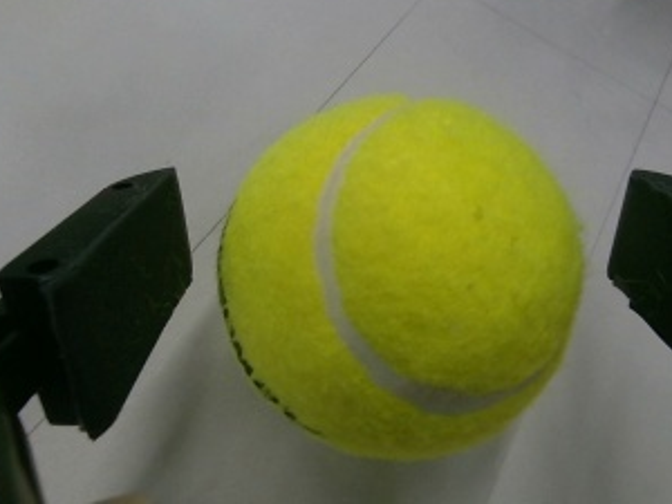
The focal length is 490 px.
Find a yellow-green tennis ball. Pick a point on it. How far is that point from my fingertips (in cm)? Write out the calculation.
Where the fingertips would meet: at (390, 214), depth: about 10.8 cm
Yellow-green tennis ball: at (399, 263), depth: about 6.3 cm
Ahead = object depth - fingertip depth = 6.3 - 10.8 = -4.5 cm
Right of the fingertips: about -0.1 cm
Down from the fingertips: about 0.8 cm
Straight-line distance = sqrt(ahead^2 + right^2 + down^2) = sqrt((-4.5)^2 + (-0.1)^2 + 0.8^2) = 4.6 cm
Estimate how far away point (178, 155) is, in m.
0.134
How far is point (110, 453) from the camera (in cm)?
10.1
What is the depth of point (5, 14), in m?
0.144
